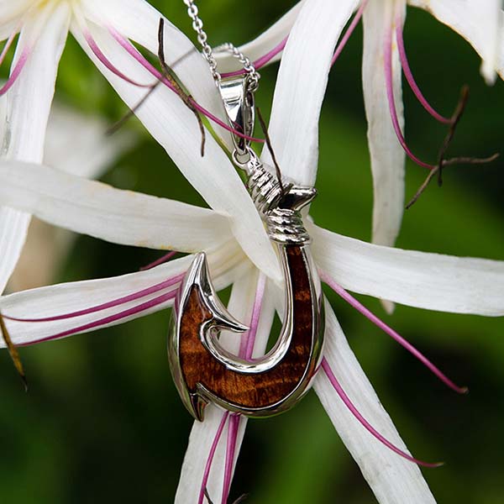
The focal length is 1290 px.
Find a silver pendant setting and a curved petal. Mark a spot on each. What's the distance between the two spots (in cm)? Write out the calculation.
Silver pendant setting: at (211, 317), depth ≈ 16.9 cm
Curved petal: at (187, 153), depth ≈ 17.0 cm
Offset in the image plane ≈ 2.2 cm
Depth offset = 17.0 - 16.9 = 0.1 cm
Total distance = √(offset in the image plane² + depth offset²) = √(2.2² + 0.1²) = 2.2 cm
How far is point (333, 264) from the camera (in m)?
0.176
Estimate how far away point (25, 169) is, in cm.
15.9
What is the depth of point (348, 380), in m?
0.177
